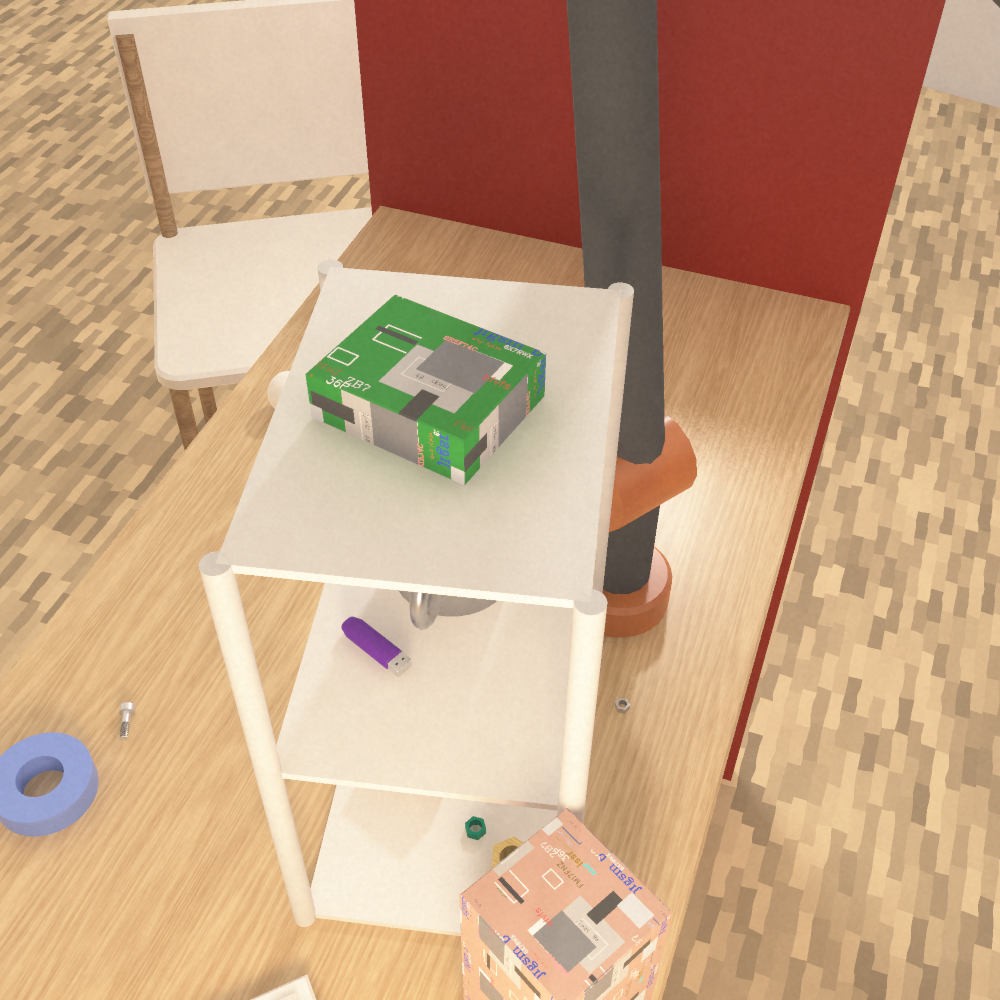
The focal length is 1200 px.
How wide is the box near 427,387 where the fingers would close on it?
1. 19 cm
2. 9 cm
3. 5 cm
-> 2
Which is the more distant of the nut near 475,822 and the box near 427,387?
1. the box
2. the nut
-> 2
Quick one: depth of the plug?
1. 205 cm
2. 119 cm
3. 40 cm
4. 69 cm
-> 4
